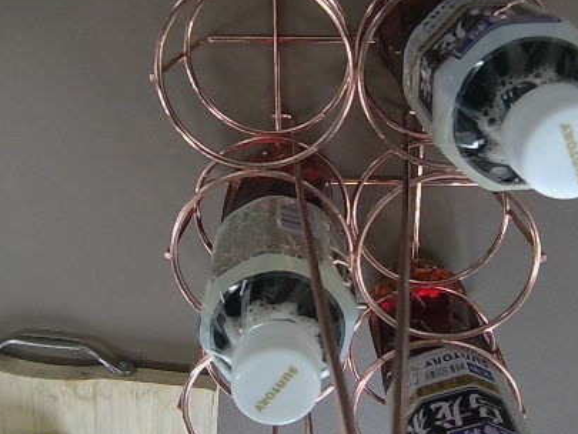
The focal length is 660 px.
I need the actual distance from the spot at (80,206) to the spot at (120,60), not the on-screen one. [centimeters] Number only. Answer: 10.2
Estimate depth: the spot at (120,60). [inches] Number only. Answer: 15.7
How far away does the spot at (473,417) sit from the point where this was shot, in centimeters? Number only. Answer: 30.5
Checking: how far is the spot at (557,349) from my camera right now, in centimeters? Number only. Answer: 45.5
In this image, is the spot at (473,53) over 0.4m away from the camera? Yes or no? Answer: No
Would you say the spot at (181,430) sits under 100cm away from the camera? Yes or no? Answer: Yes
